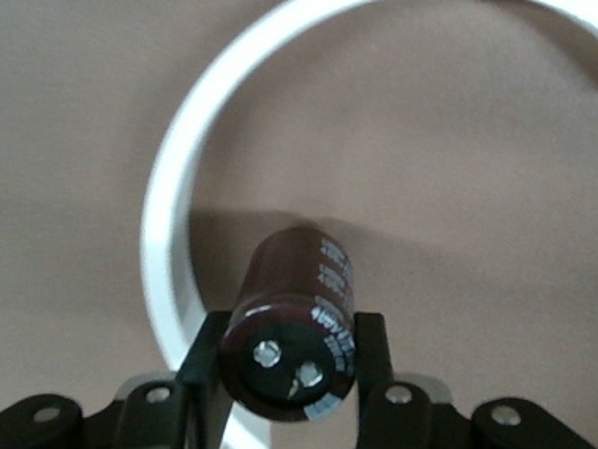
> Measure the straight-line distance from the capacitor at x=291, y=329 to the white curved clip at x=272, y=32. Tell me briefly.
approx 6.9 cm
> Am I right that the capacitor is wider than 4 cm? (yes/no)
No.
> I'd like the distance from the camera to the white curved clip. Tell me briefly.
Its depth is about 14.8 cm.
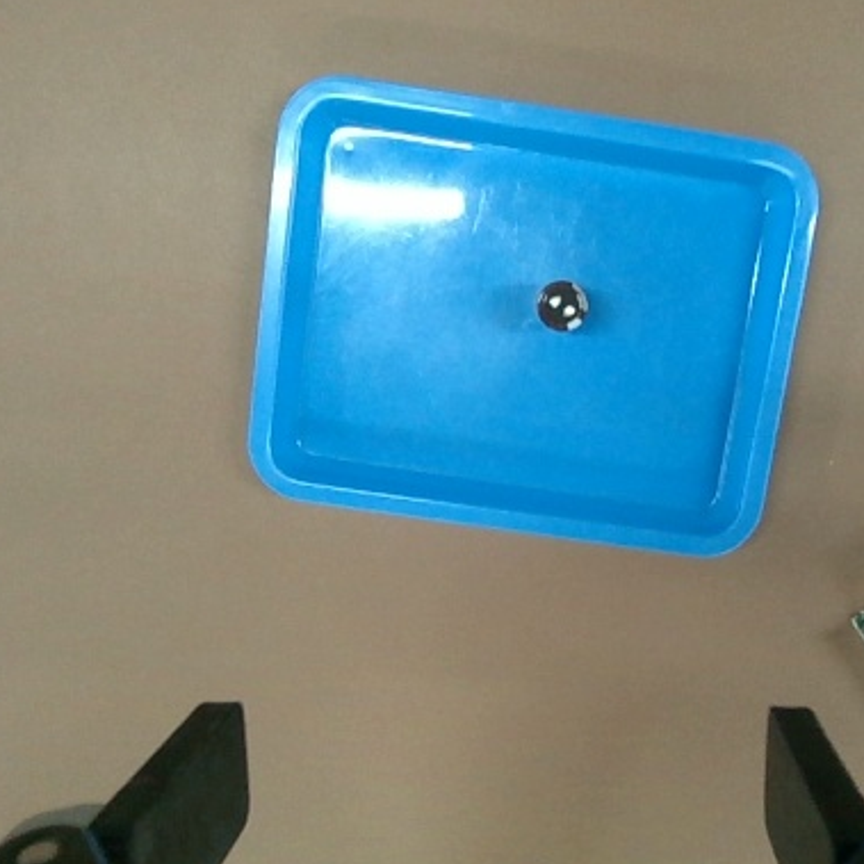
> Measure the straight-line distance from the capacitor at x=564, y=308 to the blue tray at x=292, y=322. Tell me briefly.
approx 17.8 cm
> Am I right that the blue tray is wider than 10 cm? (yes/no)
Yes.
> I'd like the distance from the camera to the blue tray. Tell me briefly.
Its depth is about 56.6 cm.
